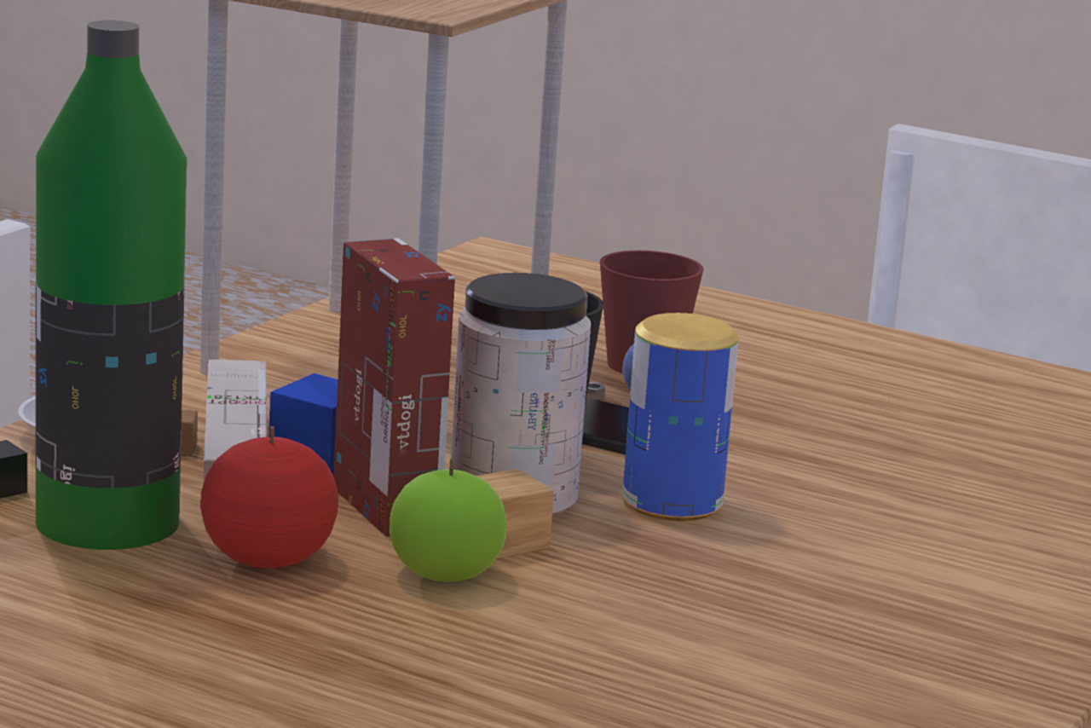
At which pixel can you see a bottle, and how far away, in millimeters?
(109, 307), 1487 millimeters

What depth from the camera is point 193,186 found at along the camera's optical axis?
17.484 feet

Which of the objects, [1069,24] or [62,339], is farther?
[1069,24]

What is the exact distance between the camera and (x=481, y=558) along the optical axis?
1.501m

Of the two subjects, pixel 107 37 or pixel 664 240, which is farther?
pixel 664 240

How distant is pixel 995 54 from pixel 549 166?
261.6 cm

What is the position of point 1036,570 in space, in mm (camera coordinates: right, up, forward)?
(308, -130, 1601)

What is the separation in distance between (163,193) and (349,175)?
1.637ft

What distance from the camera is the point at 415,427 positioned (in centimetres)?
156.7

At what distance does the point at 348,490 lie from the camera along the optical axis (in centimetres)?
163.1

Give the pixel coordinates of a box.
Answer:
(390,373)

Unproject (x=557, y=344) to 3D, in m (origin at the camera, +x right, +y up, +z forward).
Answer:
(0.008, 0.012, 1.584)

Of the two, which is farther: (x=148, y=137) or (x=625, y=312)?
(x=625, y=312)

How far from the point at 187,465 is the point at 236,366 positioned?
3.78 inches

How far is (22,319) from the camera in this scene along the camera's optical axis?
3334mm

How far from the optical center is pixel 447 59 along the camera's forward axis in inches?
66.96

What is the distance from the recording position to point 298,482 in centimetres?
149.2

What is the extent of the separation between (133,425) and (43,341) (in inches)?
2.86

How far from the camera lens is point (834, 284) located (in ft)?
15.179
